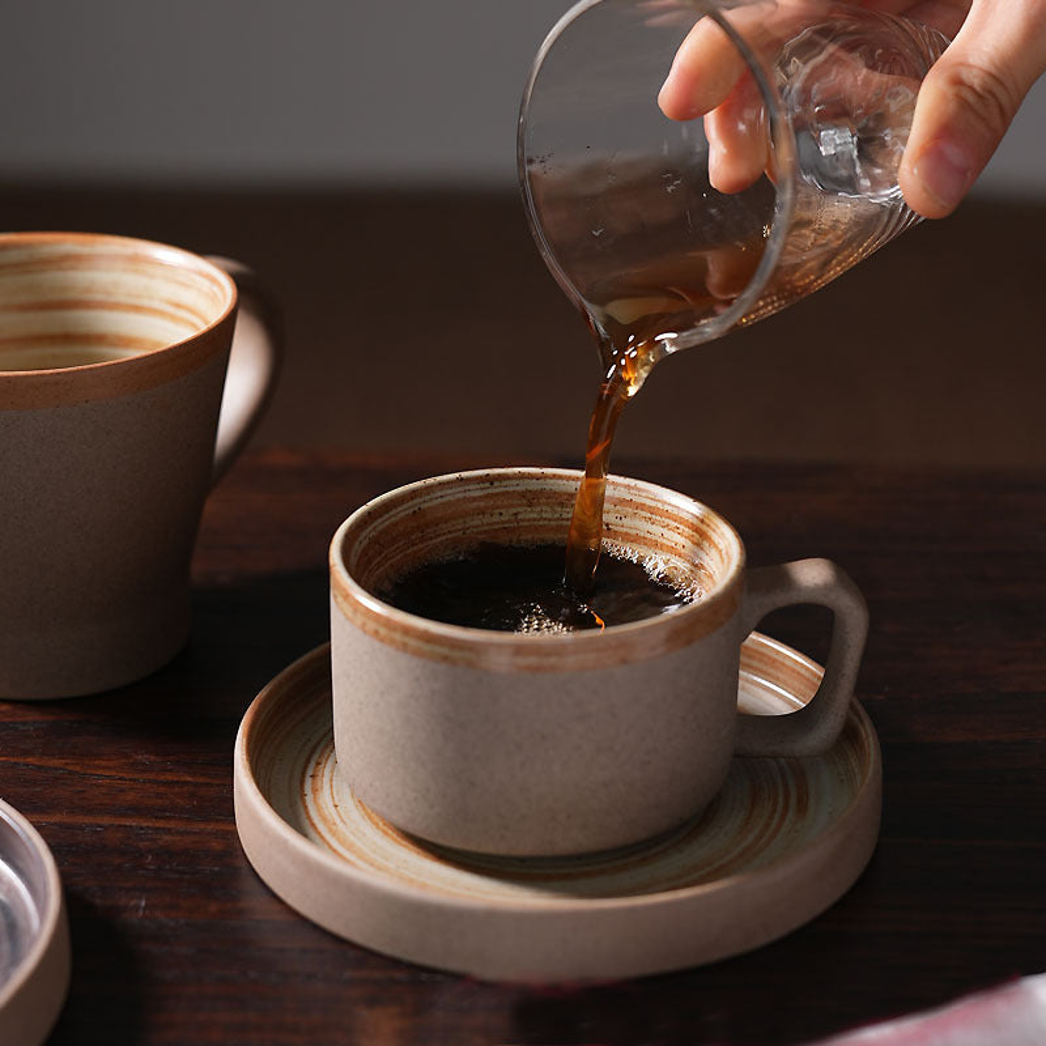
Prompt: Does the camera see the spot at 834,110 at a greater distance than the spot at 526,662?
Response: yes

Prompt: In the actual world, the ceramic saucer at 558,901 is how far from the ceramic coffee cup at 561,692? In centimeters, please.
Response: 4.5

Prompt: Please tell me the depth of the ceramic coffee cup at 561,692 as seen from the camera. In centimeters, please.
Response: 48.1

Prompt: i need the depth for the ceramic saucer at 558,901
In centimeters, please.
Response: 49.2

